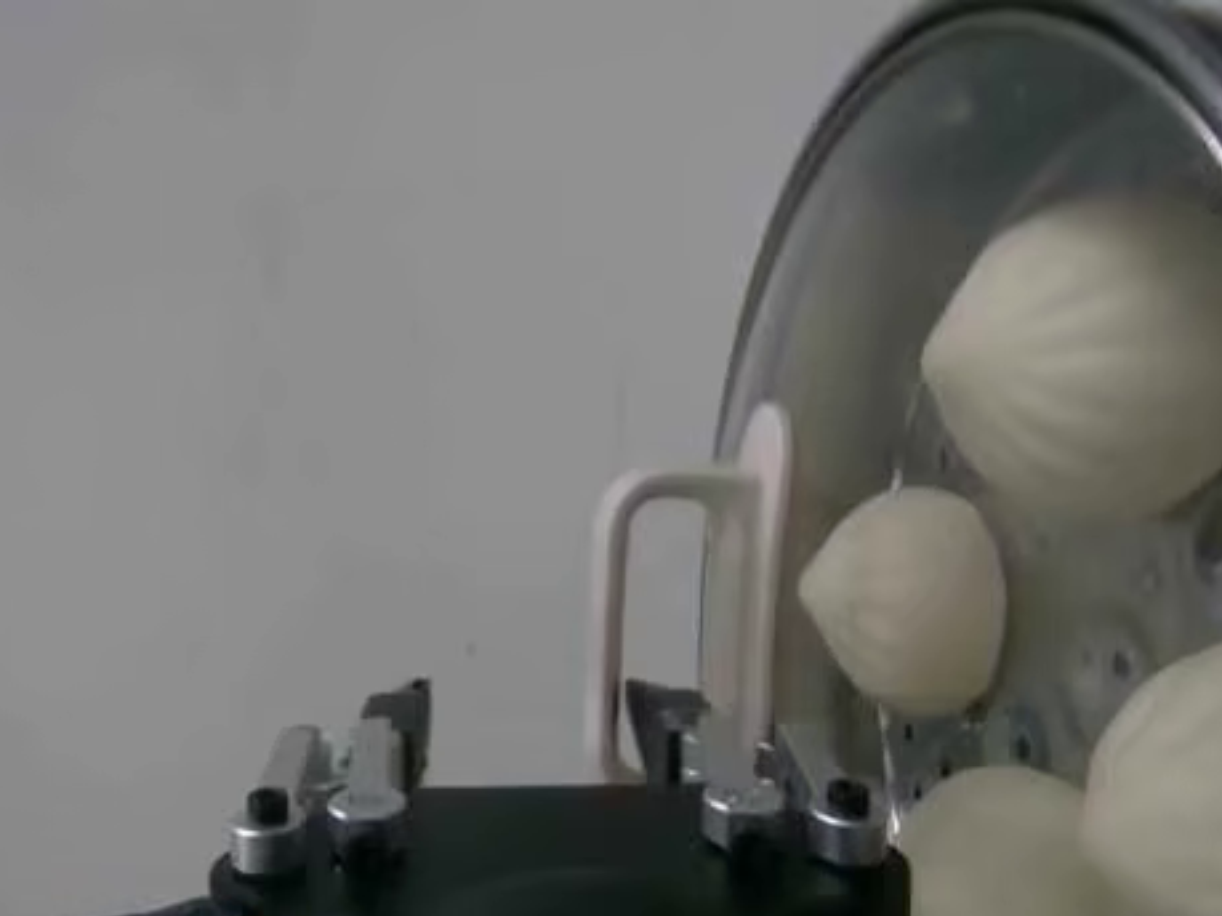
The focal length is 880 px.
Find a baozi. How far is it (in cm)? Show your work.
Location: (1095, 347)
Edges: (1034, 512), (1158, 203)
Apparent size = √((1158 − 1034)² + (512 − 203)²) = 333 px
Real size ≈ 7.5 cm
Depth = focal length × real size / apparent size = 880 × 7.5 / 333 = 19.8 cm
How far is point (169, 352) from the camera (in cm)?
52.9
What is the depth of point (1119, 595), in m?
0.23
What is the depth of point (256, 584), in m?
0.54
